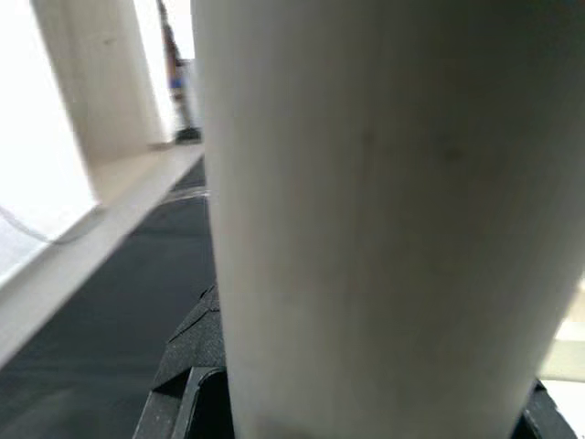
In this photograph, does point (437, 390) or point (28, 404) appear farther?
point (28, 404)

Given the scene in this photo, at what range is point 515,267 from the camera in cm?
4.6

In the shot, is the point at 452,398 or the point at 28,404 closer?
the point at 452,398

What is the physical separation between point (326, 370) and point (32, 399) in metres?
0.316

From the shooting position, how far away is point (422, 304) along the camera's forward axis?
47 mm

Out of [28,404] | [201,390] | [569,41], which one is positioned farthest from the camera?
[28,404]

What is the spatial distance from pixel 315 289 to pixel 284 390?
2.0 centimetres

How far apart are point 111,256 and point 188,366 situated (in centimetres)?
43.2

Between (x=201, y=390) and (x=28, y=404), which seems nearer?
(x=201, y=390)

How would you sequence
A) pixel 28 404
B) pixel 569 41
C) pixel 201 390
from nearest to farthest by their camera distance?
pixel 569 41 < pixel 201 390 < pixel 28 404

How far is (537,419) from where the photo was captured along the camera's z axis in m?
0.061

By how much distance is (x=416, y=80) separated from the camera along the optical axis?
3.8 cm

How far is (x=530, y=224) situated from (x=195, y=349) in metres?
0.058

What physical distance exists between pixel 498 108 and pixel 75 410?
32.2 cm

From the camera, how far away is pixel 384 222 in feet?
0.143

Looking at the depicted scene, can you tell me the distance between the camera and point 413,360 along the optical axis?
5.1 centimetres

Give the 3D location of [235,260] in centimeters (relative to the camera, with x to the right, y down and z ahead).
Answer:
(-0.9, 0.7, 5.4)

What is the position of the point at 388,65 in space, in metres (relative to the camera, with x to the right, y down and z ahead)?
(0.010, -0.016, 0.038)

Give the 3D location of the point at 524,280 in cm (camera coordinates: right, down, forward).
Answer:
(3.0, 0.8, 4.7)

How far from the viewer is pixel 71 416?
0.255 metres

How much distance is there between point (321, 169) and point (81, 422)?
0.298 metres

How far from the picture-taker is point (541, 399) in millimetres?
64

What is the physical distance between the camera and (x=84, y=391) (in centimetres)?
27.2
